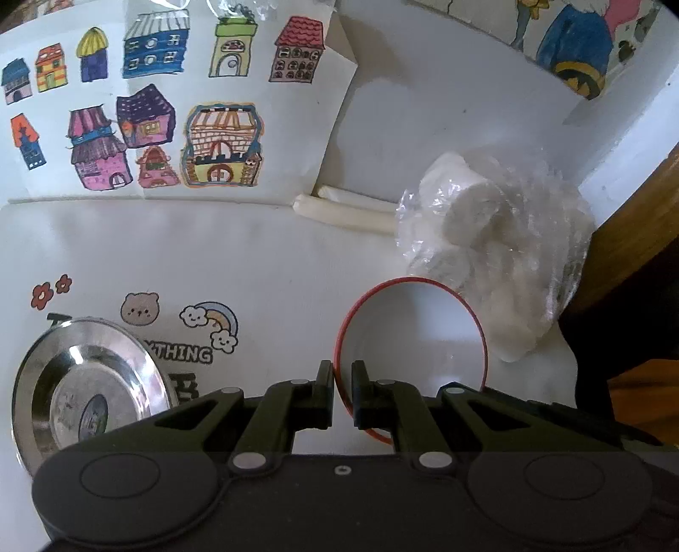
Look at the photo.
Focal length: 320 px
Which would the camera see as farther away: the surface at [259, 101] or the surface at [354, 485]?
the surface at [259, 101]
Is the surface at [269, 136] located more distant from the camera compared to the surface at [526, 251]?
yes
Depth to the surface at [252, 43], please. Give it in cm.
18.4cm
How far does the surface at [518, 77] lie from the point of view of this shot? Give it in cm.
21.4cm
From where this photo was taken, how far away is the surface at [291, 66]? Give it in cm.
20.9cm
